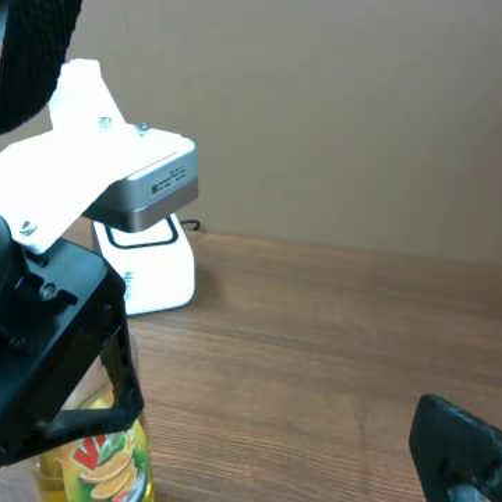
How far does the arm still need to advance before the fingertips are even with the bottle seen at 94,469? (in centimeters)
7.3 centimeters.
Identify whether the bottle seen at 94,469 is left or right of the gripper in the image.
Left.
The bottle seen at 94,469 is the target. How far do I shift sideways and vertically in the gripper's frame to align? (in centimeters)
Left 4.6 centimeters, down 10.5 centimeters.
